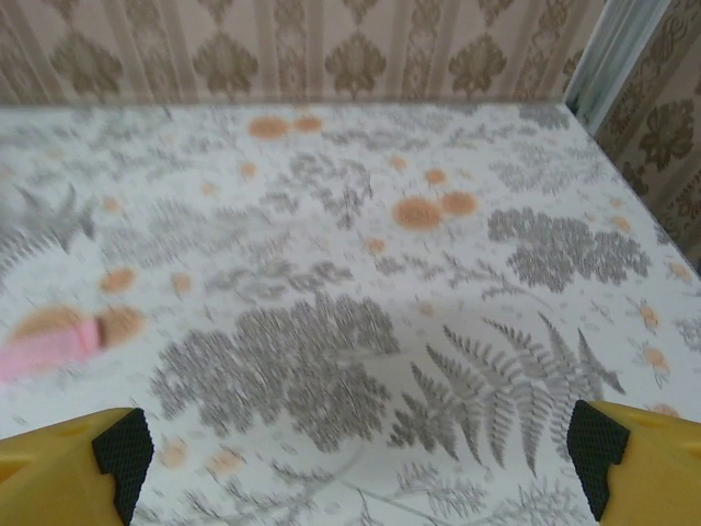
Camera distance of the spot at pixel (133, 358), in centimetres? 26.6 centimetres
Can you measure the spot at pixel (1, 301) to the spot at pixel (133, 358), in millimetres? 107 millimetres
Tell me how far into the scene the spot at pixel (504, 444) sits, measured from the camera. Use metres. 0.245 metres
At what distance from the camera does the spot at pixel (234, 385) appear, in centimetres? 25.8 centimetres
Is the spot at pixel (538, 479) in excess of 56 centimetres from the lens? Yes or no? No
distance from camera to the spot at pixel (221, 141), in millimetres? 410 millimetres
